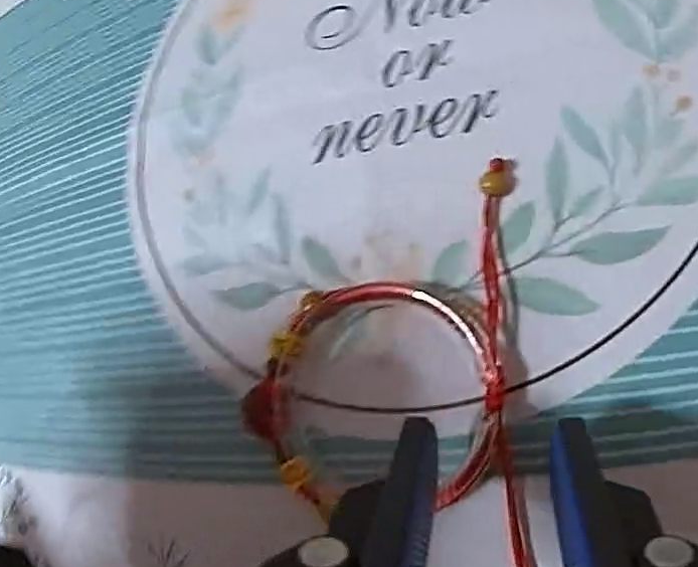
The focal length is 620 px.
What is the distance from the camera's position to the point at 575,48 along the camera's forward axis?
147mm

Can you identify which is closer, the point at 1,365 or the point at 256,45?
the point at 256,45

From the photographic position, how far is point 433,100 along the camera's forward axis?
16.1cm

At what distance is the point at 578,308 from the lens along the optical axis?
0.443 ft

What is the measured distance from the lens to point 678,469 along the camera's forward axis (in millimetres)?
119

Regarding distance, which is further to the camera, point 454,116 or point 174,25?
point 174,25

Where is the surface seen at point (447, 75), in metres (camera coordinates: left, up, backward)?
(-0.025, 0.057, -0.161)

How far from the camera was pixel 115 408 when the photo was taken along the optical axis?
0.191 m

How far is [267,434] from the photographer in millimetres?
162

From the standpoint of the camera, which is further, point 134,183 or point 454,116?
point 134,183

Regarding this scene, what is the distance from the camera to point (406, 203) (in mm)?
159

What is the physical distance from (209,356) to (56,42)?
7.13 inches

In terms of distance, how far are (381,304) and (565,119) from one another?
2.61 inches

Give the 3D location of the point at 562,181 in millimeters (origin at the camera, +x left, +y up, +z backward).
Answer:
(-51, 25, -142)

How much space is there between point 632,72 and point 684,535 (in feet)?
0.379

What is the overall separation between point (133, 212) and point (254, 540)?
112 millimetres

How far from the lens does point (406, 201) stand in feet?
0.521
